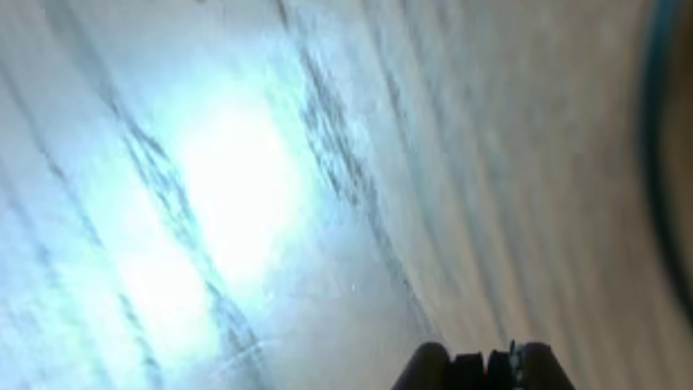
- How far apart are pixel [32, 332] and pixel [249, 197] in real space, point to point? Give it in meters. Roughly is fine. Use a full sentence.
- The distance from pixel [32, 332] to pixel [249, 197] is 0.07 meters.
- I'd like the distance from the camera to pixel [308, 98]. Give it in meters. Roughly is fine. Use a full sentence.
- Pixel [308, 98] sits 0.16 meters from the camera.
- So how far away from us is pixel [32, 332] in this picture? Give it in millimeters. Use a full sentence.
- Seen from the camera, pixel [32, 332] lies at a depth of 193 millimeters.
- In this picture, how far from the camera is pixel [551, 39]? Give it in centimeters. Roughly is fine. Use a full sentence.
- The distance from the camera to pixel [551, 39] is 14 centimeters.
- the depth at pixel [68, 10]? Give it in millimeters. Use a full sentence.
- The z-distance from the camera to pixel [68, 10] is 166 millimeters.
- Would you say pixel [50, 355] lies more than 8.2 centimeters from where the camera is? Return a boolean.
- true
